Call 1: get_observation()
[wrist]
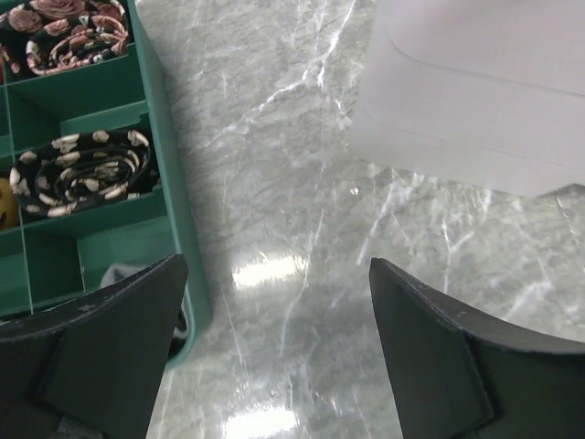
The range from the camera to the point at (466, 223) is 0.32 m.
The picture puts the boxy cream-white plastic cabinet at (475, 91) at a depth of 0.19 m.
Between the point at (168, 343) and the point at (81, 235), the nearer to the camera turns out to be the point at (168, 343).
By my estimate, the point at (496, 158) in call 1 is 0.26 m from the camera.
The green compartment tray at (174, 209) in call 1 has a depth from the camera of 0.25 m.
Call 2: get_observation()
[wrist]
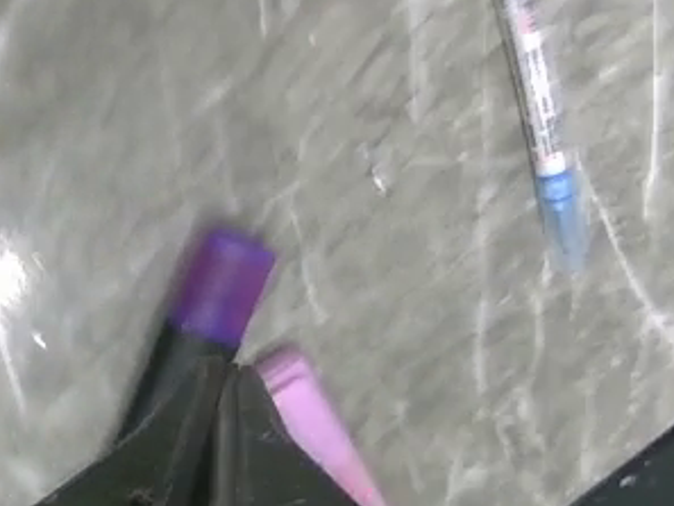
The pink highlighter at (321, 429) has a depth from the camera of 0.32 m.
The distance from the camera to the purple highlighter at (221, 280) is 0.28 m.
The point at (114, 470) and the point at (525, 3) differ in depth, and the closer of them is the point at (114, 470).
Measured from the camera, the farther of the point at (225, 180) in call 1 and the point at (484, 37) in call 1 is the point at (225, 180) in call 1.
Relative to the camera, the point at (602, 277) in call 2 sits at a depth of 0.37 m.
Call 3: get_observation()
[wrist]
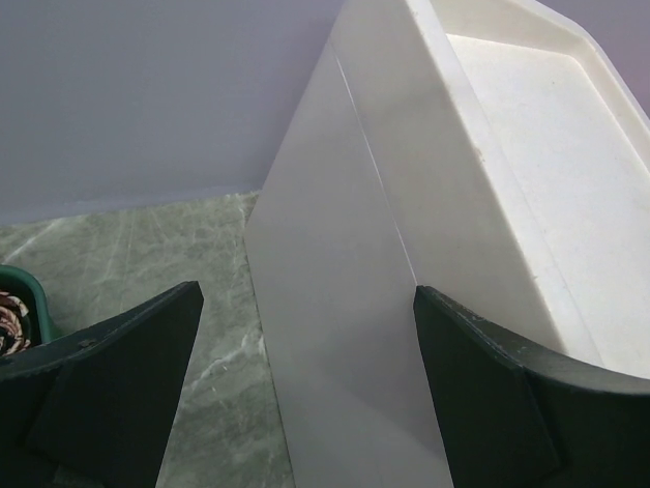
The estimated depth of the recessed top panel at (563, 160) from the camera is 0.21 m.
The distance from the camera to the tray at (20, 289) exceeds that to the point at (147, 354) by 0.14 m.
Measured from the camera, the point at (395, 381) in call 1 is 0.11 m away.
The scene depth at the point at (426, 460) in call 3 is 0.16 m.
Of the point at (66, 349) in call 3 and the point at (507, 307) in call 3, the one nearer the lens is the point at (66, 349) in call 3.
